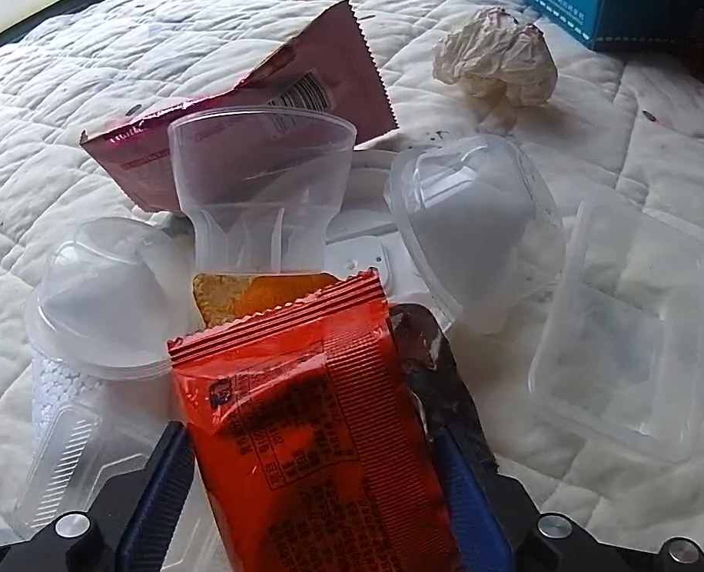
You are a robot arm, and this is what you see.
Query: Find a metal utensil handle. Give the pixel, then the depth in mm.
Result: not in view
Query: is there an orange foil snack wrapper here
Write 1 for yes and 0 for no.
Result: 1
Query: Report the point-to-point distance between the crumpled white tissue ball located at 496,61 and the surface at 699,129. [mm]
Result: 142
